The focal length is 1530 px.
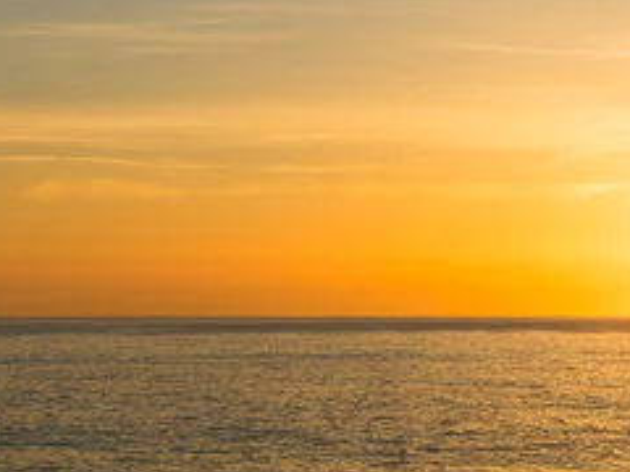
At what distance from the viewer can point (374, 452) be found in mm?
75885

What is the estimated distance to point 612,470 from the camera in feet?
233

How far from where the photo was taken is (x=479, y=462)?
238 ft

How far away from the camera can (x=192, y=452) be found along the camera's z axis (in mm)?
73771

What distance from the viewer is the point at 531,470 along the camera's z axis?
69343 mm

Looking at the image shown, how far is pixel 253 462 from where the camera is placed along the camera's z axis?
69.7 m
